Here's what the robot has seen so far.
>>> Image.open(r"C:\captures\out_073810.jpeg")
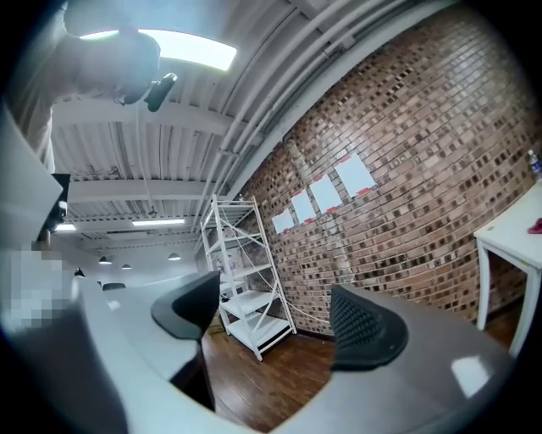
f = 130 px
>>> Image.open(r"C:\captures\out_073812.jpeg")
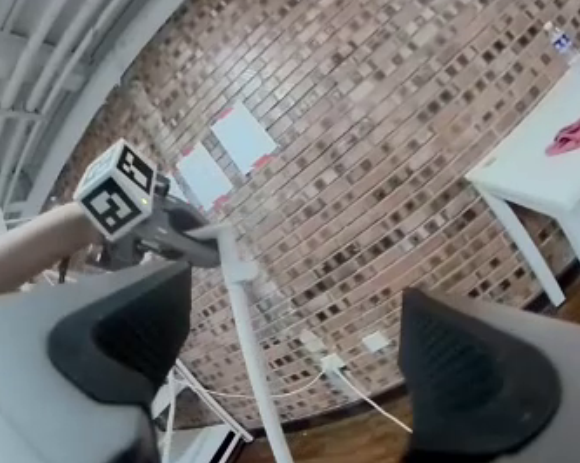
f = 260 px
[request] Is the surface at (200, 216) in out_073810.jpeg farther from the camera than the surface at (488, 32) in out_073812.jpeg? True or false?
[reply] True
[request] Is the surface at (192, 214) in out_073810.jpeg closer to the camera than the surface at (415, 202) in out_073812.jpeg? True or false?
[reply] False
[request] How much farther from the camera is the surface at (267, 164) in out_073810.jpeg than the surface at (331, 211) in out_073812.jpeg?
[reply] 0.54 m
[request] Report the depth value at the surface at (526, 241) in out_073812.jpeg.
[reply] 0.85 m
